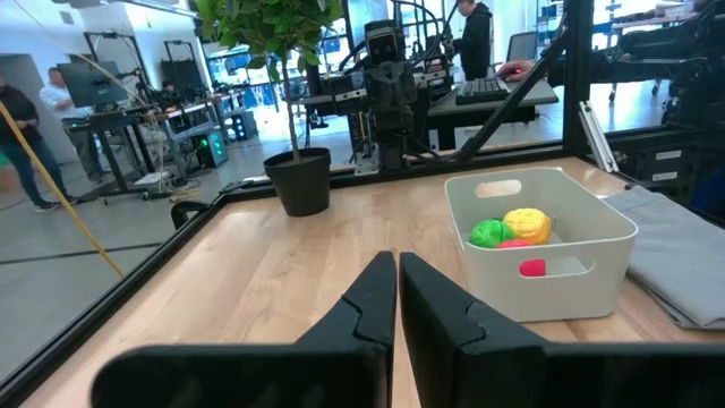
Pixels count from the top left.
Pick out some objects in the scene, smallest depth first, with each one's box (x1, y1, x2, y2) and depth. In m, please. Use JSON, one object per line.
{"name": "white plastic bin", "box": [445, 168, 638, 322], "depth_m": 0.295}
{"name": "red toy", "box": [497, 239, 546, 278], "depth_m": 0.312}
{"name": "gray folded cloth", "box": [605, 187, 725, 330], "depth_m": 0.370}
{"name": "green toy", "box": [469, 220, 514, 248], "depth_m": 0.402}
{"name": "yellow toy", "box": [503, 209, 552, 245], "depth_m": 0.406}
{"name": "potted plant", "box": [197, 0, 343, 216], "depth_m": 0.516}
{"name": "black keyboard", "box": [457, 78, 510, 105], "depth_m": 1.126}
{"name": "black computer monitor", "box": [58, 61, 128, 108], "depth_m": 3.615}
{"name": "office chair", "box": [491, 32, 538, 71], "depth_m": 3.952}
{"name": "black computer monitor", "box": [161, 59, 204, 90], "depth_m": 4.536}
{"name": "black computer tower", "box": [191, 131, 228, 168], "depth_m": 4.537}
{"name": "black computer tower", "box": [239, 111, 258, 139], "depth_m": 5.243}

